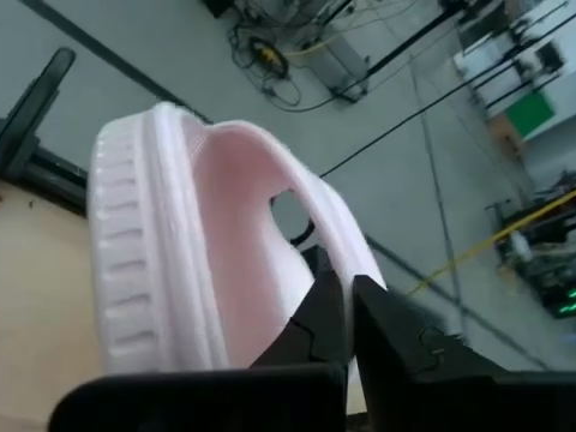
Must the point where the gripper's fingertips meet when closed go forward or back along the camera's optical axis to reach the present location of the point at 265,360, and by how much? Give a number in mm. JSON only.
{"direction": "back", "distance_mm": 46}

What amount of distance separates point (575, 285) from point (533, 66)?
9.277 feet

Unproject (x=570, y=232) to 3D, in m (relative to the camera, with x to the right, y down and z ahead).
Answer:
(3.022, 0.173, 3.929)

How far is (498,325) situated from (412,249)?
1.197 meters

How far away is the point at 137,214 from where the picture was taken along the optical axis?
101mm

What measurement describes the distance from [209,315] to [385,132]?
10.605ft

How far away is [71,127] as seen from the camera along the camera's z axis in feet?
4.054

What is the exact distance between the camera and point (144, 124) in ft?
0.384

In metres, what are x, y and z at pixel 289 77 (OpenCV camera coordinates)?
(0.014, -0.855, 2.405)

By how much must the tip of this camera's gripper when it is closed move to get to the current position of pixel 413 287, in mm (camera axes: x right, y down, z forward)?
(754, 419, 2227)

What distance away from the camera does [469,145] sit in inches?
190.05

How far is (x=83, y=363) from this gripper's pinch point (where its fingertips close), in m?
0.180

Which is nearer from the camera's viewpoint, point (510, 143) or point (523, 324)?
point (523, 324)

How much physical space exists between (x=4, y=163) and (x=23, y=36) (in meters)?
1.349

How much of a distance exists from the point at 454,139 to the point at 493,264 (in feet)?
5.283

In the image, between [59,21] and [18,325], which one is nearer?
[18,325]

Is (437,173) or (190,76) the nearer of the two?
(190,76)

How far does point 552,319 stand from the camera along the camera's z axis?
4260 mm

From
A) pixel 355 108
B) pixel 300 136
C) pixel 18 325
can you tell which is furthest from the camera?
pixel 355 108

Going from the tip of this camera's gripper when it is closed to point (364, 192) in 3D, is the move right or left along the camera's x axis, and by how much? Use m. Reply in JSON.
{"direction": "right", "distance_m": 0.466}

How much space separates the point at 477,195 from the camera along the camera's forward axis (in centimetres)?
419.5

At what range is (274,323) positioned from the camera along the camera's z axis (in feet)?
0.448

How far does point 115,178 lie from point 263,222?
0.054 meters

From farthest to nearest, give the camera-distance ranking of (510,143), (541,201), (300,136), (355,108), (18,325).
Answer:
(510,143) → (541,201) → (355,108) → (300,136) → (18,325)

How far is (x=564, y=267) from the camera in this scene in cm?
401.3

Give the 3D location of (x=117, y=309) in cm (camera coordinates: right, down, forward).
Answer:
(-4.0, 2.2, 9.2)

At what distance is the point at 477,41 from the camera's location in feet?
16.637
